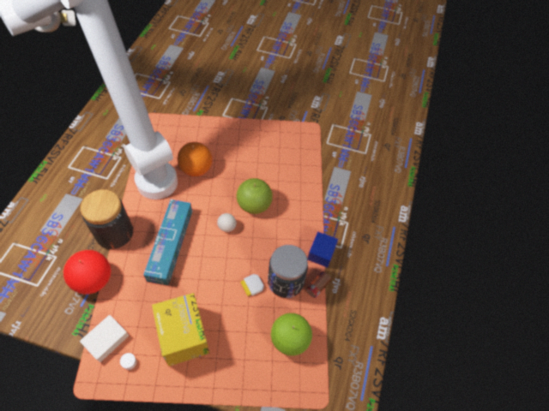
Q1. Estimate depth: the block at pixel x=322, y=249.
A1. Roughly 90.1 cm.

Q2. The block at pixel x=322, y=249 and the ball at pixel x=226, y=223: distance?
A2. Roughly 20.3 cm.

Q3. In this picture, how far from the camera is the plug at pixel x=252, y=284?
A3. Roughly 88.1 cm.

